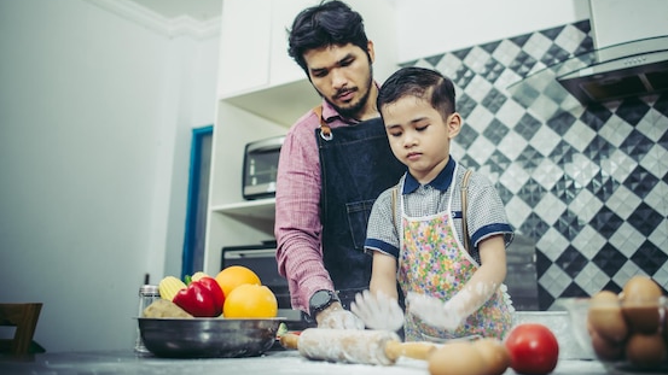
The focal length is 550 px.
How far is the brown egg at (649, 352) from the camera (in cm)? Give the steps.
Edges: (625, 351), (667, 351)
Real size ≈ 4.7 cm
Size in pixels = 667 − 625 = 42 px
Distance from the camera = focal length × real size ÷ size in pixels = 550 × 4.7 ÷ 42 = 61.5 cm
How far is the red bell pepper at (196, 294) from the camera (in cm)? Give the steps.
Edges: (172, 300), (224, 300)
Real size ≈ 9.1 cm
Size in pixels = 224 − 172 = 52 px
Distance from the camera = focal length × real size ÷ size in pixels = 550 × 9.1 ÷ 52 = 96.2 cm
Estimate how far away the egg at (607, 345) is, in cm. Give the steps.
Edges: (589, 332), (622, 354)
Real size ≈ 4.7 cm
Size in pixels = √((622 − 589)² + (354 − 332)²) = 40 px
Distance from the camera = focal length × real size ÷ size in pixels = 550 × 4.7 ÷ 40 = 64.6 cm
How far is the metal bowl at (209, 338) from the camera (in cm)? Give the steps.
Edges: (140, 338), (276, 338)
Real size ≈ 22.2 cm
Size in pixels = 276 − 140 = 136 px
Distance from the camera = focal length × real size ÷ size in pixels = 550 × 22.2 ÷ 136 = 89.8 cm
